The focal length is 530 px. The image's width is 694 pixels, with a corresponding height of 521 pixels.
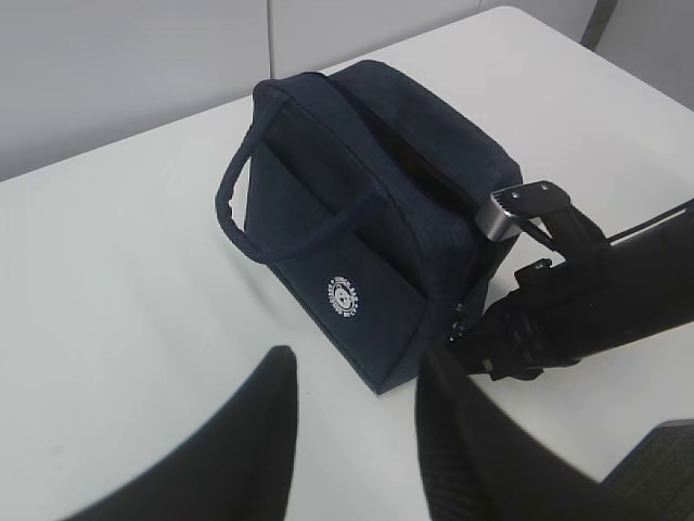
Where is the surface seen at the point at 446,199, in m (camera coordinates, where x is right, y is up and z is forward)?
(0.067, 0.030, 0.363)

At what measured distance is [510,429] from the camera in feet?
0.279

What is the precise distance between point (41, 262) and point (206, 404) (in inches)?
8.58

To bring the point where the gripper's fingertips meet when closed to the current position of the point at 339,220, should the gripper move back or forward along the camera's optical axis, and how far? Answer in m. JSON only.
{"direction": "forward", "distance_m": 0.234}

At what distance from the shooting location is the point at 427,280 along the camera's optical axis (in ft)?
1.127

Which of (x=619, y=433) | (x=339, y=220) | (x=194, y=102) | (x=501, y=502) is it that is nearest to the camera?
(x=501, y=502)

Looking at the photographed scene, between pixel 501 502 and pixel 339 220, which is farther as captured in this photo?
pixel 339 220

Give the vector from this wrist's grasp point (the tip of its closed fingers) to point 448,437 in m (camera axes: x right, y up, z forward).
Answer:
(0.014, 0.002, -0.029)

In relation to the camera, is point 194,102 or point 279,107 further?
point 194,102

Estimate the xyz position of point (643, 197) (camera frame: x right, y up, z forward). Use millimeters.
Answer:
(343, 53, 624)

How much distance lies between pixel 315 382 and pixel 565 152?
43.5 centimetres

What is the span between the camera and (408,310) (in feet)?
1.216

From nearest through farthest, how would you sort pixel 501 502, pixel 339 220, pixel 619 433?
pixel 501 502
pixel 339 220
pixel 619 433

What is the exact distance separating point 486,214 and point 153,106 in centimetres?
45.1

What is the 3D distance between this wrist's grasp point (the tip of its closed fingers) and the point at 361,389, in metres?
0.339

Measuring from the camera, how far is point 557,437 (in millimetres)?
434

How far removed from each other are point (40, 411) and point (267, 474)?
40.8 centimetres

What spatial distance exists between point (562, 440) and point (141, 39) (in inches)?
21.94

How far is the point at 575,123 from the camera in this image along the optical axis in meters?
0.705

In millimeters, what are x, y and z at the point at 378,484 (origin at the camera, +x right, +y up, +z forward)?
(24, -180, 401)

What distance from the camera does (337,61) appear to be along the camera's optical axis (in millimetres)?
761

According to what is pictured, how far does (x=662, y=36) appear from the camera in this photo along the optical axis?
1060 millimetres

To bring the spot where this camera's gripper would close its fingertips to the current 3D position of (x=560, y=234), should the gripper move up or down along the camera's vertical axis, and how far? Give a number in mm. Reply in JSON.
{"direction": "up", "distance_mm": 40}

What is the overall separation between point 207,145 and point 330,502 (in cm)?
40.9

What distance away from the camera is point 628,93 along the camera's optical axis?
761 mm

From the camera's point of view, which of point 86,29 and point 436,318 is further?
point 86,29

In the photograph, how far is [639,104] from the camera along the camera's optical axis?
0.745 metres
